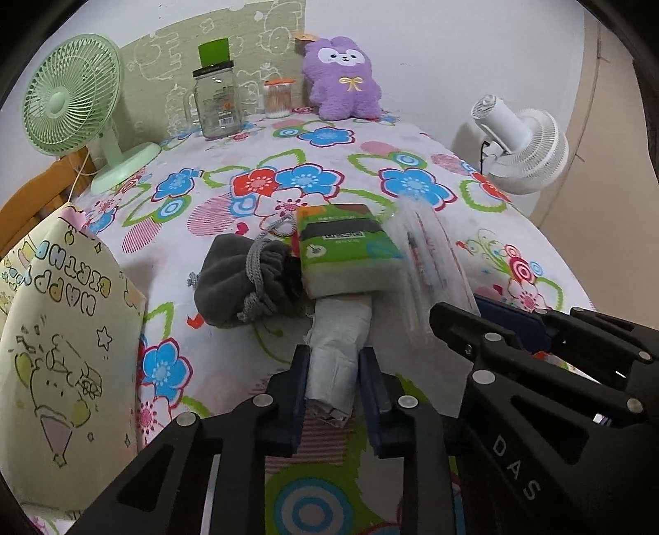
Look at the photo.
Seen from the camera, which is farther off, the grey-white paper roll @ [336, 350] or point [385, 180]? point [385, 180]
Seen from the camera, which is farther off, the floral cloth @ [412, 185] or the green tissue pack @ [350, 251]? the floral cloth
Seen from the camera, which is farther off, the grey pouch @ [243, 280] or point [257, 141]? point [257, 141]
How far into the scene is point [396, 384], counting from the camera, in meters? 0.086 m
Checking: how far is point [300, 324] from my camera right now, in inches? 5.7 in
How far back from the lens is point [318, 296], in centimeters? 13.4 cm
